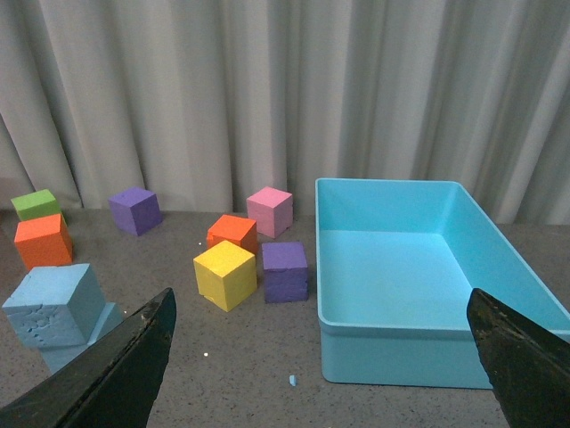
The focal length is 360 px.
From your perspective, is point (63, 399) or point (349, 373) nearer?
point (63, 399)

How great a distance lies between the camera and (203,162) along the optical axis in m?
0.661

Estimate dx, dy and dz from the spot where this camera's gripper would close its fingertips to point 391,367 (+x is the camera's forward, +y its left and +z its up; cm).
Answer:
(25.5, -9.9, -12.8)

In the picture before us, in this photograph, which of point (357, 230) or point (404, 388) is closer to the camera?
point (404, 388)

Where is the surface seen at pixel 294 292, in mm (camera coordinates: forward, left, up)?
(478, -12, -99)

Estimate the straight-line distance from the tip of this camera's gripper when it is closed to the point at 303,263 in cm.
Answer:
36.8

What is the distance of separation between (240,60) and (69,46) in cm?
26.5

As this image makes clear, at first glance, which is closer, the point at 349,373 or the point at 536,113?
the point at 349,373

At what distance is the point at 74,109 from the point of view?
0.591m

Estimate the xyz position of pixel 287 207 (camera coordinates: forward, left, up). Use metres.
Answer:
(0.643, -0.003, 0.020)

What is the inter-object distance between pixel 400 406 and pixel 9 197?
79.3 centimetres

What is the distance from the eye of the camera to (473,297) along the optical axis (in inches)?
3.86

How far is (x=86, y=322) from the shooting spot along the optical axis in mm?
358

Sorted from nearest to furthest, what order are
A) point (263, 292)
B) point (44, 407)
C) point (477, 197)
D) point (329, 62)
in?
point (44, 407)
point (263, 292)
point (329, 62)
point (477, 197)

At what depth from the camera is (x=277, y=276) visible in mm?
465

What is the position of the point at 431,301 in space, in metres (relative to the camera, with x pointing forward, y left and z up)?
(0.488, -0.202, -0.115)

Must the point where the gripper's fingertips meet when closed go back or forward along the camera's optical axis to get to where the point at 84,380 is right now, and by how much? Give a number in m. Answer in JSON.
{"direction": "back", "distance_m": 0.035}

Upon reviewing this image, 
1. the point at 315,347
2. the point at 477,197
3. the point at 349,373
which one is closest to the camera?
the point at 349,373

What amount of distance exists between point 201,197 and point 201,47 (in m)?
0.270

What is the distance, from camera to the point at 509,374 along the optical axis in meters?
0.082

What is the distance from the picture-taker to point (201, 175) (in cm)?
67.5

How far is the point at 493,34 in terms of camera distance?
0.562 m

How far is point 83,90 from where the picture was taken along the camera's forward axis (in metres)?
0.577

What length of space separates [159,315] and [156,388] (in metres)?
0.019

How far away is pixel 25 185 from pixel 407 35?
76.4cm

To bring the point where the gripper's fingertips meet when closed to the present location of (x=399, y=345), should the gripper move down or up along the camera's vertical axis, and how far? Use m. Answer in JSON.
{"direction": "down", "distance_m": 0.097}

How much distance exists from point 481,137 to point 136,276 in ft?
2.064
